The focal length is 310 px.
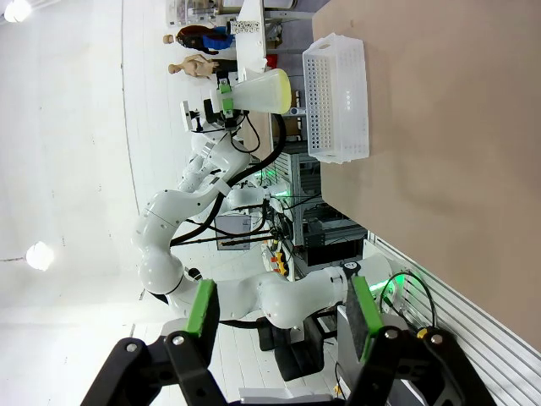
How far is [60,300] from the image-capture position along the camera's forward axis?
11.447 feet

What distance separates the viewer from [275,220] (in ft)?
7.530

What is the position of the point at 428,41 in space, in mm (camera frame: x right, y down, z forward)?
(252, -270, 399)

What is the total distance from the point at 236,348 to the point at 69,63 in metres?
4.532

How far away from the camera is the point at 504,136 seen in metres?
0.302

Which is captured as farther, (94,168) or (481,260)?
(94,168)

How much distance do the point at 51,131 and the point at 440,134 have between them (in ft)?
16.284

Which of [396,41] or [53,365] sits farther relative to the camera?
[53,365]

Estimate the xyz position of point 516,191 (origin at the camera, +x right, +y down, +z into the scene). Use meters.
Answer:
(0.305, -0.021, 0.294)

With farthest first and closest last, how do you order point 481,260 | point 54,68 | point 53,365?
point 54,68 > point 53,365 > point 481,260

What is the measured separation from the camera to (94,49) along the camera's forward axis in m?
3.597

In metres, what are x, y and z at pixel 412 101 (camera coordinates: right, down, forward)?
(0.246, -0.189, 0.478)

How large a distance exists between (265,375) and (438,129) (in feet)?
8.504

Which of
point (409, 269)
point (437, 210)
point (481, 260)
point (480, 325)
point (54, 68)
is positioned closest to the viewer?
point (481, 260)

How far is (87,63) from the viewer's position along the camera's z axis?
3.610 meters

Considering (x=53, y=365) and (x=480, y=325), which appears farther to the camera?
(x=53, y=365)

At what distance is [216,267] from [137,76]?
301.7cm

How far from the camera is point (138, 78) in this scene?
3.925m

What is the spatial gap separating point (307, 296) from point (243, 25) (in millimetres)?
1468

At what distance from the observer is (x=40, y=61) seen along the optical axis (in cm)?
333.7

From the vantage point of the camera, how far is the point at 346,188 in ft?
2.616

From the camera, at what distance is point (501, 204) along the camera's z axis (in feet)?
1.058

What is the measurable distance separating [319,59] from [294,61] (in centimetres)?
311.2
